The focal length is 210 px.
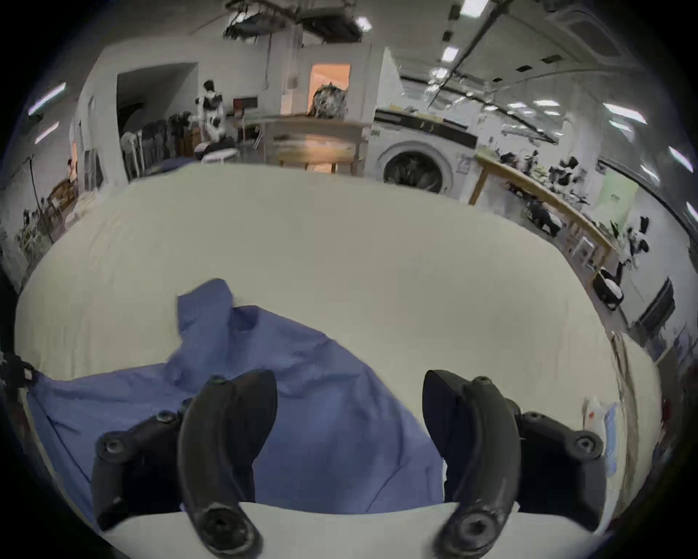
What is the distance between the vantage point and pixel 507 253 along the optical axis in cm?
42.8

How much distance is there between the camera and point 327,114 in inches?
41.92

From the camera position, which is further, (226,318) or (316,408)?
(226,318)

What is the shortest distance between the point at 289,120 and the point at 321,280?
4.281 ft

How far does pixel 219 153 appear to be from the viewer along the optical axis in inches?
54.49

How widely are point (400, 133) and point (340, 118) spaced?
0.48 m

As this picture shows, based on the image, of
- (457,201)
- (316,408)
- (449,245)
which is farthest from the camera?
(457,201)

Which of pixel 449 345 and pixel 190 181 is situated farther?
pixel 190 181

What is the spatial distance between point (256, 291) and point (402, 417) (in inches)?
9.09

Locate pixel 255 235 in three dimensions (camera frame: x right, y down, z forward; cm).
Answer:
(-17.1, -8.1, 34.8)

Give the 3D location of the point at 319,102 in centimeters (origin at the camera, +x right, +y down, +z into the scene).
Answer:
(-19.5, -118.0, 104.0)

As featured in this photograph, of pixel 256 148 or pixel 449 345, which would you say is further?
pixel 256 148

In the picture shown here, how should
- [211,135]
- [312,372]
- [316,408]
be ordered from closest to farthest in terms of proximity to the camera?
[316,408] → [312,372] → [211,135]

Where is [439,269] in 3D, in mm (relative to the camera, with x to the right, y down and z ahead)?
(158, -18, 339)

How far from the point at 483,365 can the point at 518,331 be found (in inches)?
4.55

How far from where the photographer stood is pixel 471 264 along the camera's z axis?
36.6 centimetres

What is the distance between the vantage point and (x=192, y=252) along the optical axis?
295 mm

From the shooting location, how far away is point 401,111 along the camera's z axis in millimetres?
831

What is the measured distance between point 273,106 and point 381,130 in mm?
5361

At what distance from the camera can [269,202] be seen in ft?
1.47

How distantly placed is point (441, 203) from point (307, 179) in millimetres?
431

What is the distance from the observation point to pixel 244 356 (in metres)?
0.20

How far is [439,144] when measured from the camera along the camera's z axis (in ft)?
2.88
